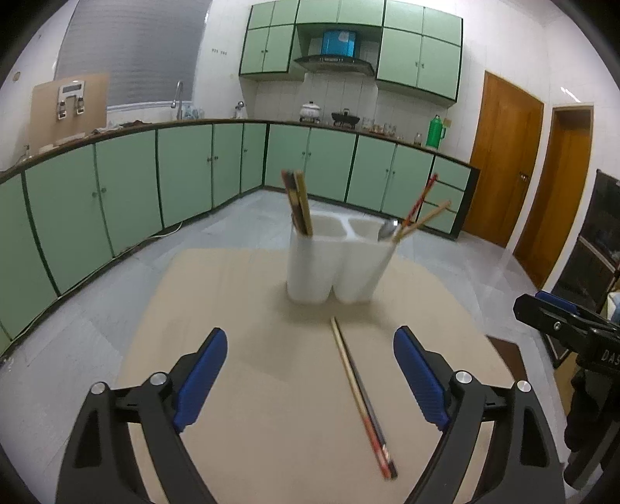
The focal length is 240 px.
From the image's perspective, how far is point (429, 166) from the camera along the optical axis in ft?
5.929

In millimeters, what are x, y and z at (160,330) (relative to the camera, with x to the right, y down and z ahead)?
(-206, 91, 271)

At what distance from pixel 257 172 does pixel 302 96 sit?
112.2 cm

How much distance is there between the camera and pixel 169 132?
1.133 m

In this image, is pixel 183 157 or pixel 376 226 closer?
pixel 376 226

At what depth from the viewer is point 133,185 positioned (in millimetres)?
1044

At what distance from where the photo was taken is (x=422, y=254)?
170.0 centimetres

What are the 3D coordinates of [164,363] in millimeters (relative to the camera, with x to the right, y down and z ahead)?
(-178, 122, 233)

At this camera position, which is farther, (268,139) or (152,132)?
(268,139)

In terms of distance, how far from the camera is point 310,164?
221.8 centimetres

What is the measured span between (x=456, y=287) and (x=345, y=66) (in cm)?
223.3

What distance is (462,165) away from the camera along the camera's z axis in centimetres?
167.3

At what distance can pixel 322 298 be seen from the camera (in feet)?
1.196

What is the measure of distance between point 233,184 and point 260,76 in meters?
1.472

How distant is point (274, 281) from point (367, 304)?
0.526 ft

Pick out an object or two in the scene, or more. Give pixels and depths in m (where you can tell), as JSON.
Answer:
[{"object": "red chopstick", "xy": [421, 202]}, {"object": "metal spoon", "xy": [388, 230], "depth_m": 0.345}, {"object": "beige table", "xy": [252, 446], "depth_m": 0.176}]

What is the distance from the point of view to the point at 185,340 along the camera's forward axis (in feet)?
0.879

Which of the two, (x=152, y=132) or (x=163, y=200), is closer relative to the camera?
(x=152, y=132)
